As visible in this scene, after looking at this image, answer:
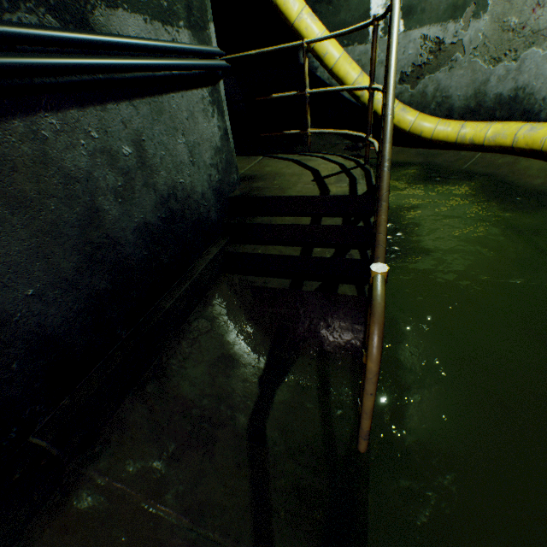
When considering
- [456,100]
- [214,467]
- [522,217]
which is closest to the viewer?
[214,467]

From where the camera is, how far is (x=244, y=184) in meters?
3.05

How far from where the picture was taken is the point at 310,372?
1.93 meters

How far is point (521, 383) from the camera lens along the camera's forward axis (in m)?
1.86

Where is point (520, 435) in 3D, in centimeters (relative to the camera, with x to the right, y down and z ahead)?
(145, 96, 161)

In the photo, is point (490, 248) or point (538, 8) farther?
point (538, 8)

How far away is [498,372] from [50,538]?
8.78ft

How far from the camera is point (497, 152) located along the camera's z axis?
183 inches

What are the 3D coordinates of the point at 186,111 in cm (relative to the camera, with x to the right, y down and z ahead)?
(-65, -121, 205)

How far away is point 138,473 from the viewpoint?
4.47ft

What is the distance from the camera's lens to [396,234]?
3686mm

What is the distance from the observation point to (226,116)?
2.61m

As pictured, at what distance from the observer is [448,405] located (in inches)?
71.0

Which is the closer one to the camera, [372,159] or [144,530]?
[144,530]

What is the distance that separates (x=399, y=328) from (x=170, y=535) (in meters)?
2.06

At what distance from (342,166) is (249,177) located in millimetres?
1091

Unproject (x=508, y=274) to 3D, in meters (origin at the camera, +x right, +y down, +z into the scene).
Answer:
(2.37, 0.01, 2.76)

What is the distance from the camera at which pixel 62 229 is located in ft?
4.23

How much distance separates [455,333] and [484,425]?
75cm

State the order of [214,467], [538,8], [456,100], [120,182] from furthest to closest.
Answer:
1. [456,100]
2. [538,8]
3. [120,182]
4. [214,467]

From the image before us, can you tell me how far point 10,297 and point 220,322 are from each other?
1245mm

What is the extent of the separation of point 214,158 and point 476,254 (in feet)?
9.90

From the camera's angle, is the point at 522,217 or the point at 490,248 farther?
the point at 522,217
